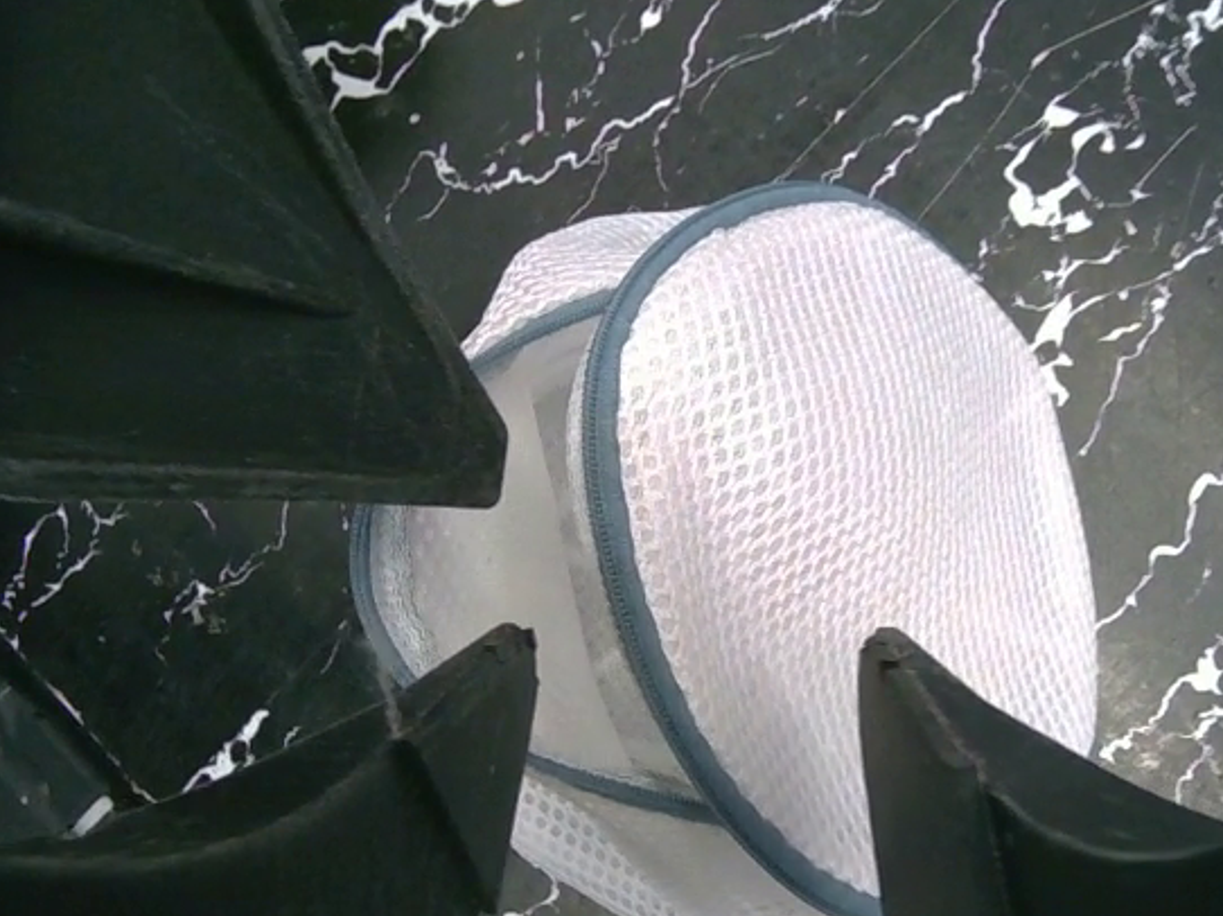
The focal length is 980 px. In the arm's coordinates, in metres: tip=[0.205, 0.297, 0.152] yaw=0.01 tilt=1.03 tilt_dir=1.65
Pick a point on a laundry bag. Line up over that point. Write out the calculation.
Laundry bag: pixel (790, 481)
Where the gripper would land: (694, 647)
Error right in the picture ~ 0.015 m
Error up in the picture ~ 0.029 m
Picture right, in the arm's axes = (cos(yaw), sin(yaw)) = (cos(0.01), sin(0.01)) = (1.000, 0.010)
Picture up, in the arm's axes = (-sin(yaw), cos(yaw)) = (-0.010, 1.000)
Move = error right * picture right + error up * picture up = 0.015 * (1.000, 0.010) + 0.029 * (-0.010, 1.000) = (0.015, 0.029) m
Target = tip + move = (0.205, 0.297) + (0.015, 0.029) = (0.220, 0.326) m
Length of the move = sqrt(0.015**2 + 0.029**2) = 0.033 m
Lined up before the move (within 0.02 m)? 0.033 >= 0.02, so no
